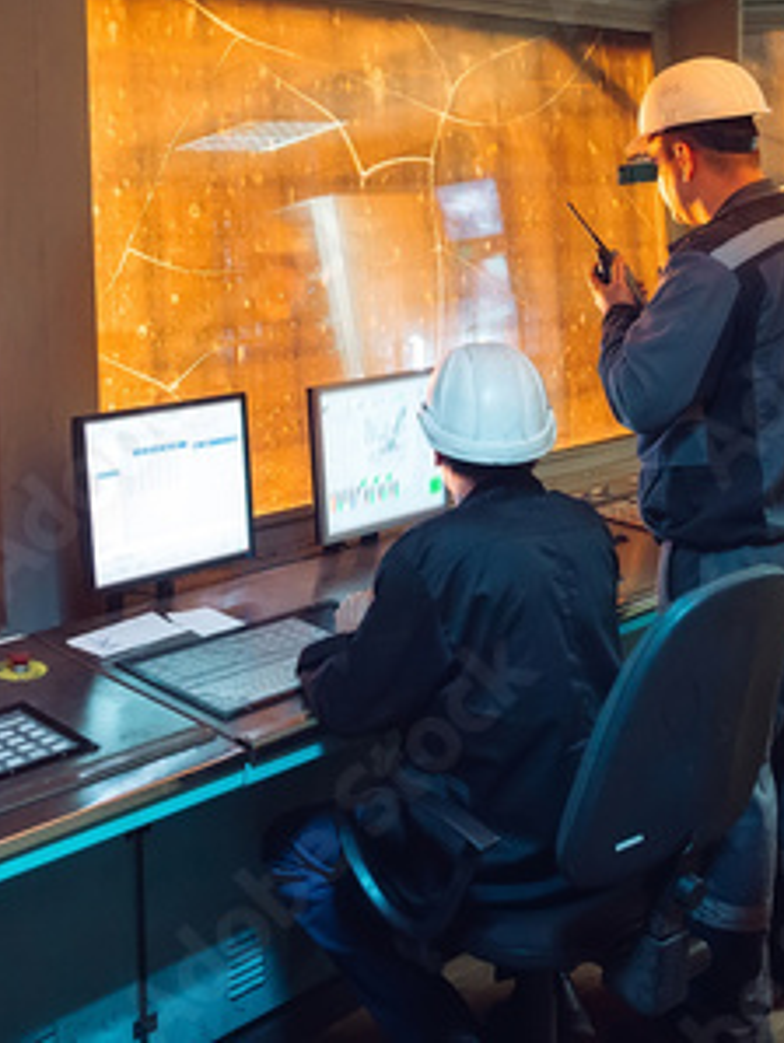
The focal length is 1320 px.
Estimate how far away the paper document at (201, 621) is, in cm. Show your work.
Edge pixels: (167, 614), (244, 624)
Actual size ≈ 14.4 cm
Size in pixels = √((244 − 167)² + (624 − 614)²) = 78 px
Depth = focal length × actual size ÷ size in pixels = 1320 × 14.4 ÷ 78 = 243.7 cm
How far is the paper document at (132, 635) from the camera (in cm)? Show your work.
Edge pixels: (66, 643), (185, 628)
Actual size ≈ 21.3 cm
Size in pixels = √((185 − 66)² + (643 − 628)²) = 120 px
Depth = focal length × actual size ÷ size in pixels = 1320 × 21.3 ÷ 120 = 234.3 cm
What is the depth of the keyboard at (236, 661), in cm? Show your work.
Edge pixels: (144, 682), (329, 631)
Actual size ≈ 31.9 cm
Size in pixels = √((329 − 144)² + (682 − 631)²) = 192 px
Depth = focal length × actual size ÷ size in pixels = 1320 × 31.9 ÷ 192 = 219.3 cm
